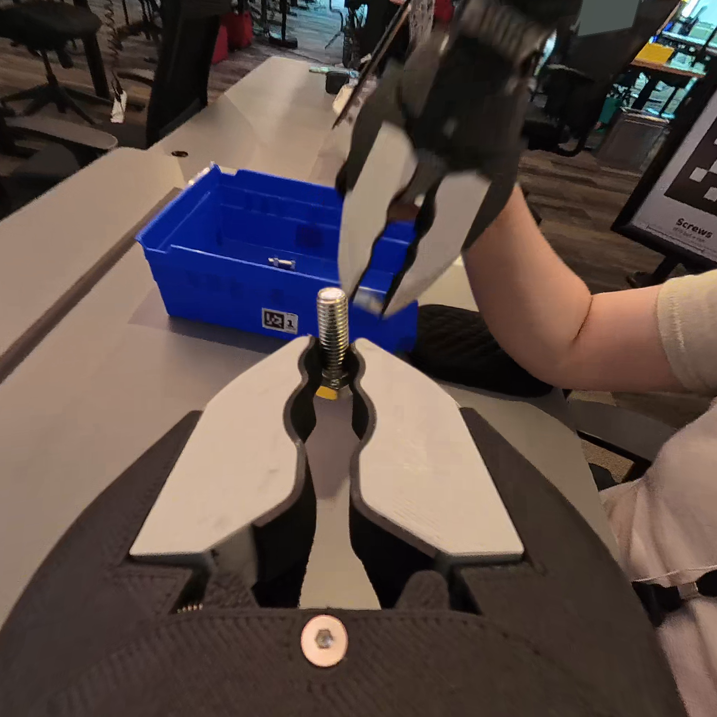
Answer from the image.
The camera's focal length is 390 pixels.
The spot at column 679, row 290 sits 36.3 cm from the camera.
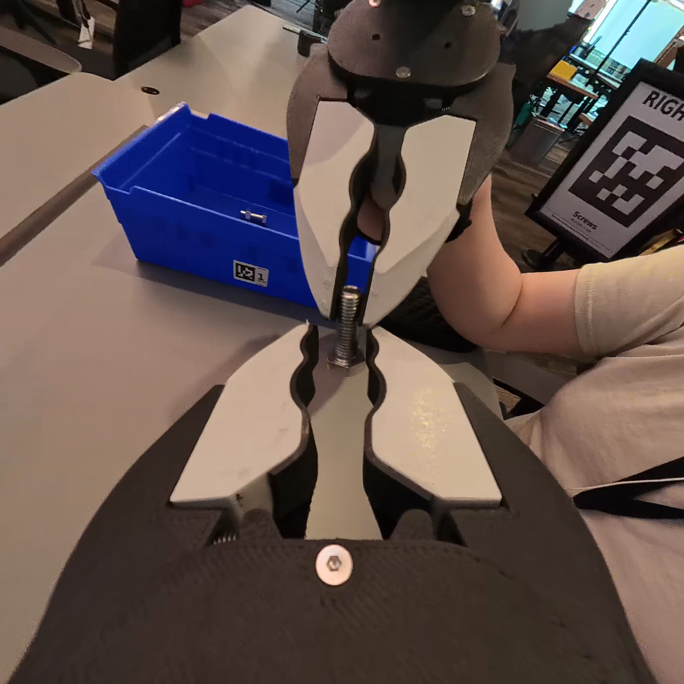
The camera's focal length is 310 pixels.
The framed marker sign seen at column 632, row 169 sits 63.0 cm from the camera.
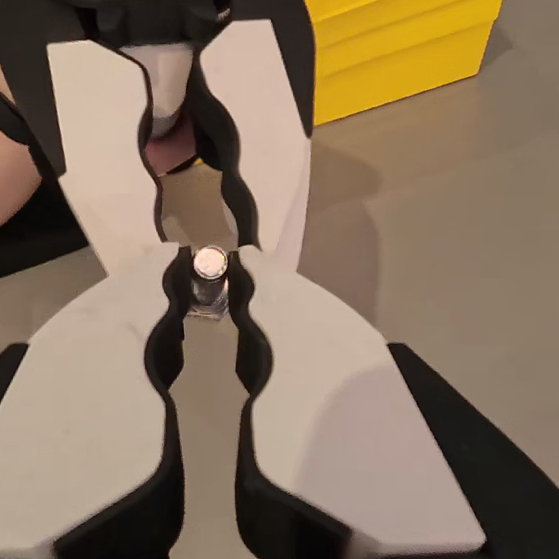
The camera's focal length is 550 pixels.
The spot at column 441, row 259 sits 36.7 cm from the camera.
